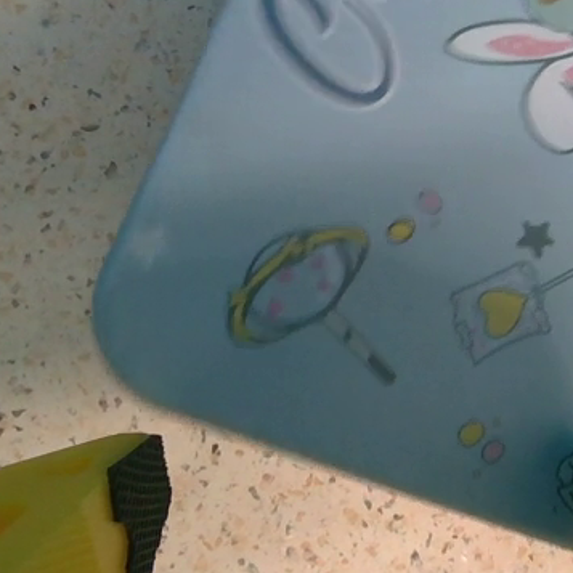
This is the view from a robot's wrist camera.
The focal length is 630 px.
In the wrist camera image, what side-to-side and up-down translation aligns the tool tip with the pale blue cartoon tin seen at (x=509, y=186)?
2.1 centimetres to the right, 3.7 centimetres up.

Looking down the gripper's axis, how far ahead of the tips is the pale blue cartoon tin?
2.0 centimetres.

